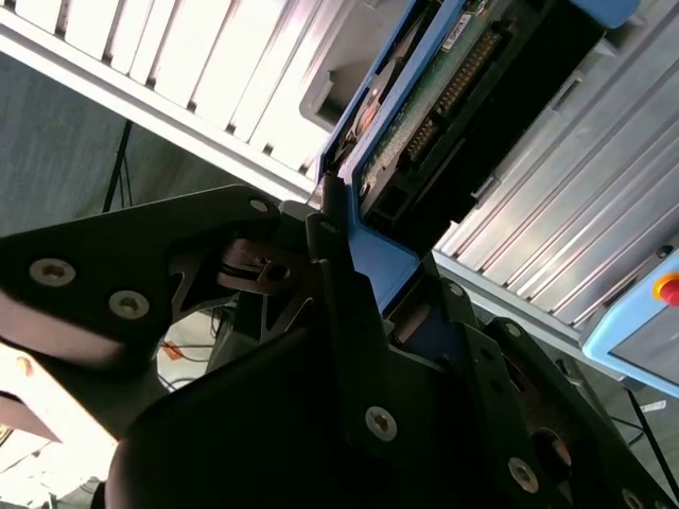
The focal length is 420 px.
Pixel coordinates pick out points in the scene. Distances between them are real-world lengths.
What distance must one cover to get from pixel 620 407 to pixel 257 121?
218.3cm

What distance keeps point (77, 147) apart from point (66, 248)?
140.8 centimetres

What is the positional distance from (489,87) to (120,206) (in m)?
1.349

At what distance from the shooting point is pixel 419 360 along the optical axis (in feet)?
0.307

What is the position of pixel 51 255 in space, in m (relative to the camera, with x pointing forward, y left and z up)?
(0.070, 0.049, 0.000)

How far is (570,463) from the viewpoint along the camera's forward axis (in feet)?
0.308

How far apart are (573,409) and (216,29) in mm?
378

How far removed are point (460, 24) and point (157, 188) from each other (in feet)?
4.364

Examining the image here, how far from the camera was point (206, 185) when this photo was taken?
1304 mm

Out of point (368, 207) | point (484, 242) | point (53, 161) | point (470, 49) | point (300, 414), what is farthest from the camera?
point (53, 161)

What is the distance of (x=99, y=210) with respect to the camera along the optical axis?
1346 millimetres

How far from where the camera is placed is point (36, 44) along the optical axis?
36.2 cm

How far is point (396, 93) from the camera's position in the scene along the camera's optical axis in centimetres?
15.1

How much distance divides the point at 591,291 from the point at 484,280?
13.5 cm

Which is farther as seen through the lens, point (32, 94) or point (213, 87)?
point (32, 94)

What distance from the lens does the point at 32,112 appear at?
1.184m

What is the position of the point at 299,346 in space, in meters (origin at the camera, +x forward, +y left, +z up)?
(0.080, 0.007, -0.018)

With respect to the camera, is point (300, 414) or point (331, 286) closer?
point (300, 414)

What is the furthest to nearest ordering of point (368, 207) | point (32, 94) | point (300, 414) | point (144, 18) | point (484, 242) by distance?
1. point (32, 94)
2. point (484, 242)
3. point (144, 18)
4. point (368, 207)
5. point (300, 414)

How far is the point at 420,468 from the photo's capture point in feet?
0.224

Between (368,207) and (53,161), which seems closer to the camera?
(368,207)

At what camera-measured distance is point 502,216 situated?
45.3cm

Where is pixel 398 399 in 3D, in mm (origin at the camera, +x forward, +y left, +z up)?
(73, -11, -26)
